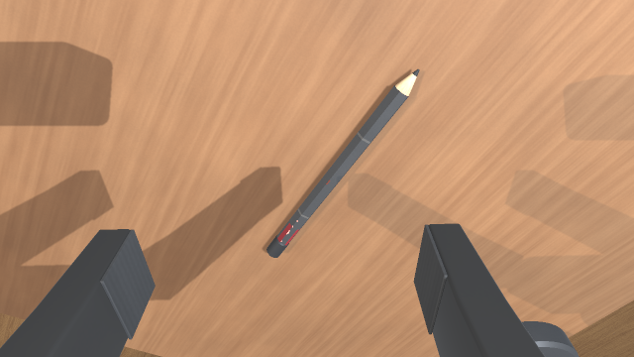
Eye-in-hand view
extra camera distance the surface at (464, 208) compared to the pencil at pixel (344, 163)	3.2 cm.
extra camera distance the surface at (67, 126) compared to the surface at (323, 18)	2.6 cm.
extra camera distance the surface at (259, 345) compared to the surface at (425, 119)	11.5 cm.
